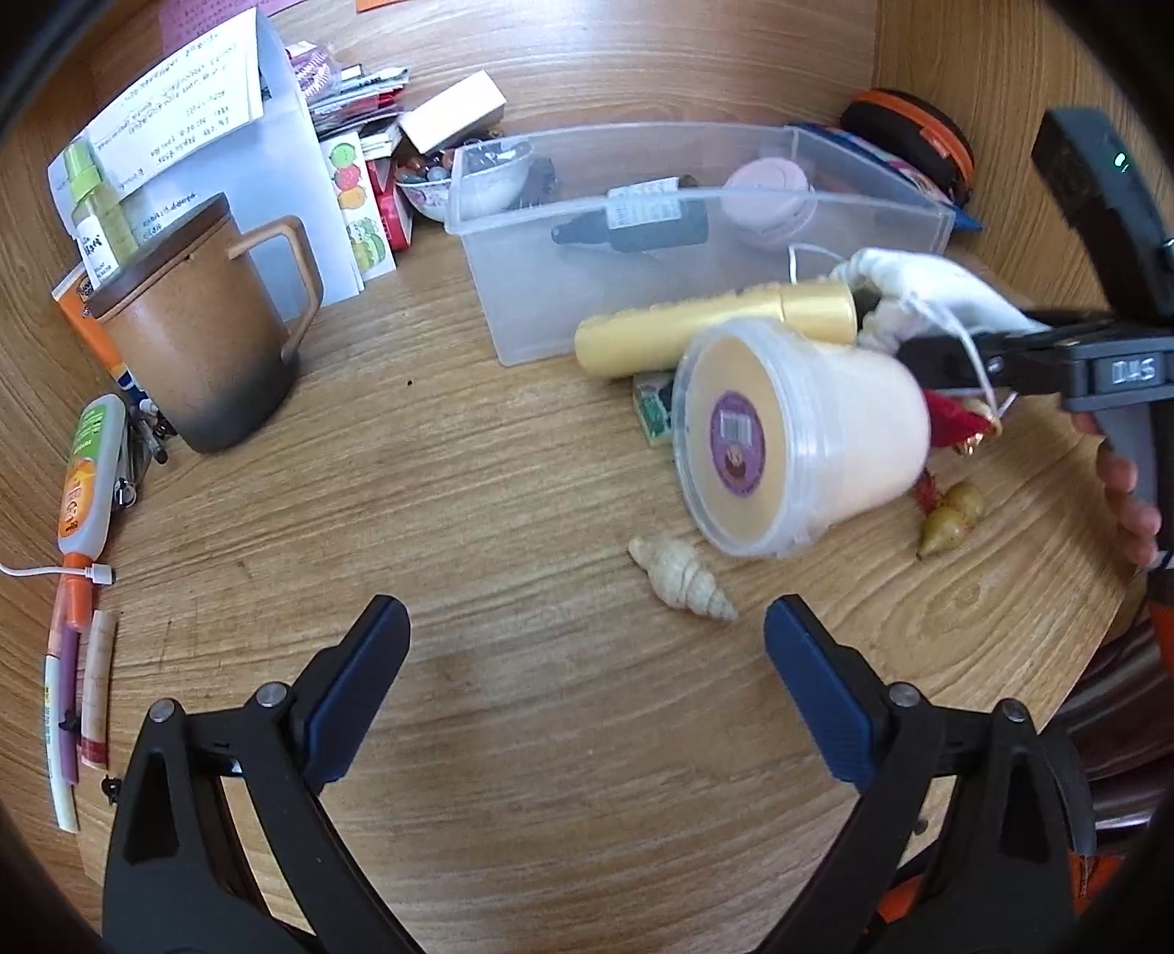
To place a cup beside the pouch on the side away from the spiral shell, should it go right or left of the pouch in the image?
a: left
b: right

b

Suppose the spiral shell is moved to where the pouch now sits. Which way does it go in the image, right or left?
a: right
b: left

a

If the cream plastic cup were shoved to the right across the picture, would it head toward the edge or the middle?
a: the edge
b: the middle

a

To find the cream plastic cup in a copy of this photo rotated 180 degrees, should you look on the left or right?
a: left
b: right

a

